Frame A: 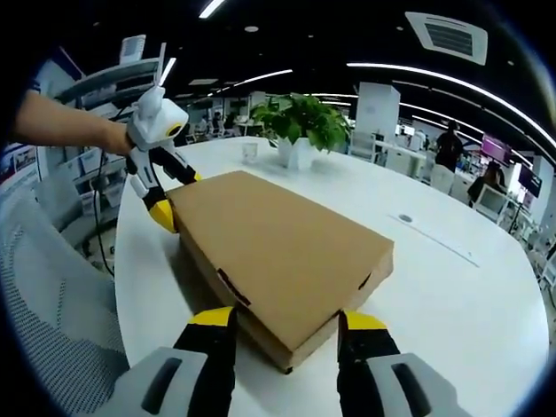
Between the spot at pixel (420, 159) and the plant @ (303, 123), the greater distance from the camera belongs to the spot at pixel (420, 159).
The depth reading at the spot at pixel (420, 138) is 3832 mm.
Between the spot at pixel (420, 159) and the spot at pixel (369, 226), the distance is 3005 mm.
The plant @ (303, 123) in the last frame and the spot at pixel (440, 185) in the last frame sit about 2503 mm from each other.
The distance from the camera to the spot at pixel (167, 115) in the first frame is 189 mm.
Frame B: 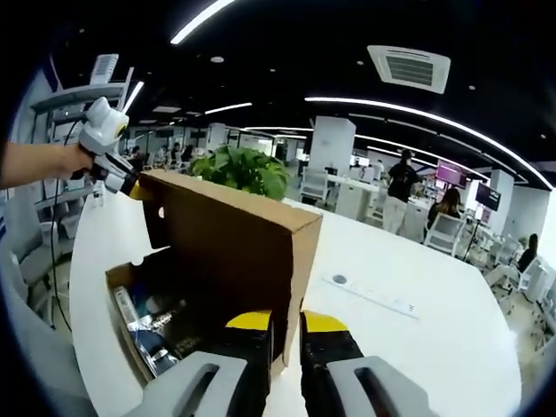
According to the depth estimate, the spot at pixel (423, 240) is 1971 mm from the camera.
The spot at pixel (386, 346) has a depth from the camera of 233 mm.
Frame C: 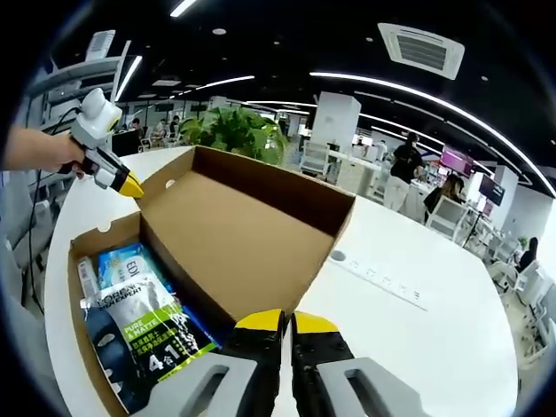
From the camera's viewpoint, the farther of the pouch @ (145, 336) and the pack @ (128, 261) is the pack.
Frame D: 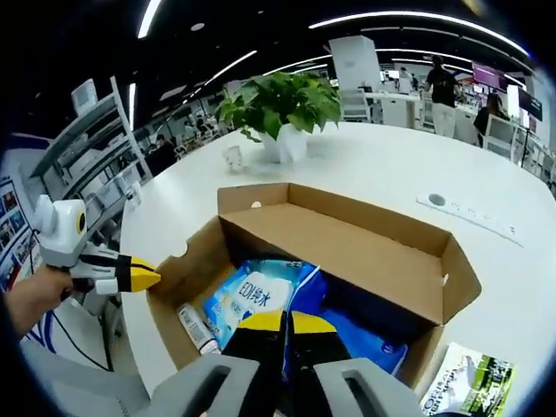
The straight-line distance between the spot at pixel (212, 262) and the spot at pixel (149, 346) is 197 mm.
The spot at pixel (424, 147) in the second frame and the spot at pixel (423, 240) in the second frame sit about 4422 mm from each other.
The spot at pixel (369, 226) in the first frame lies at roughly 366 mm from the camera.
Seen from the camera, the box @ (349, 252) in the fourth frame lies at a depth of 182 mm.
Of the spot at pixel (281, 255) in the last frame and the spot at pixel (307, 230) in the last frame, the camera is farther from the spot at pixel (307, 230) in the last frame.
